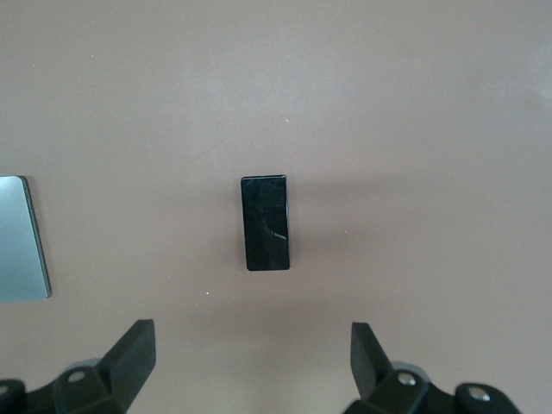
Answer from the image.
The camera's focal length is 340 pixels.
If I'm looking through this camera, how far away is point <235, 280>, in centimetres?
57.1cm.
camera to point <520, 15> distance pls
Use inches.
19.2in.
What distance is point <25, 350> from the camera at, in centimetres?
59.6cm.
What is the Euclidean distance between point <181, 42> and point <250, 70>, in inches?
4.3in.
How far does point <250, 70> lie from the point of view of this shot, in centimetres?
50.1cm.
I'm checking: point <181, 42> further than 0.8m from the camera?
No.
